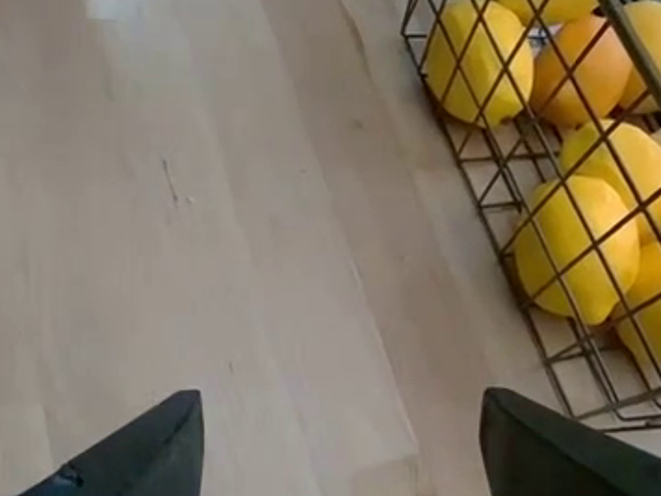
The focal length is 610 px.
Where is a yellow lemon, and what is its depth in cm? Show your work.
Position in the image: (483, 88)
Endpoints: (424, 62), (531, 62)
Apparent size = 531 - 424 = 107 px
True size ≈ 5.4 cm
Distance = focal length × true size / apparent size = 610 × 5.4 / 107 = 30.8 cm
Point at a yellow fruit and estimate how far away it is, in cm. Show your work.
Position in the image: (595, 203)
Endpoints: (553, 313), (604, 183)
Apparent size = √((604 - 553)² + (313 - 183)²) = 140 px
True size ≈ 6.2 cm
Distance = focal length × true size / apparent size = 610 × 6.2 / 140 = 27.0 cm
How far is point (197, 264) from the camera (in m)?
0.263
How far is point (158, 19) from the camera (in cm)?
30.8
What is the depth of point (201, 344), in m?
0.250
